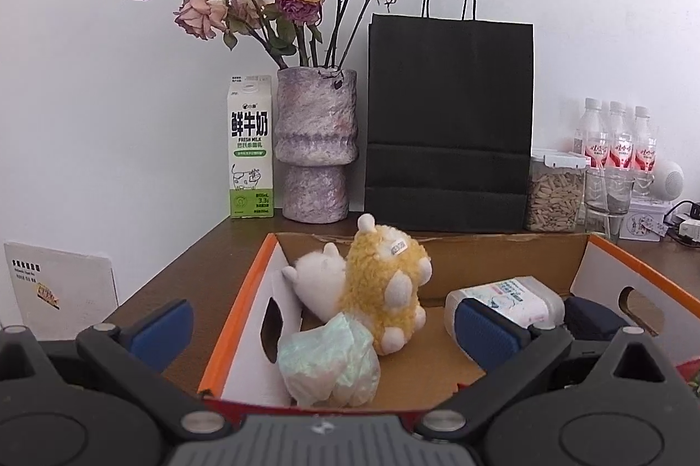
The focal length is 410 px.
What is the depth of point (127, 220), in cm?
83.2
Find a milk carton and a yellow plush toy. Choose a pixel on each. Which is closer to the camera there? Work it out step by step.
Milk carton: at (249, 101), depth ≈ 64.0 cm
Yellow plush toy: at (387, 263), depth ≈ 26.3 cm
Depths: 26.3 < 64.0
Closer: yellow plush toy
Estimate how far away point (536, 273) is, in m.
0.379
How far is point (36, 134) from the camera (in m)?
0.823
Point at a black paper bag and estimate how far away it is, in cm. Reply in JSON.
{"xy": [448, 86], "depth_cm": 58.1}
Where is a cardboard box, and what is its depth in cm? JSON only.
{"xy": [583, 265], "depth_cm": 36.9}
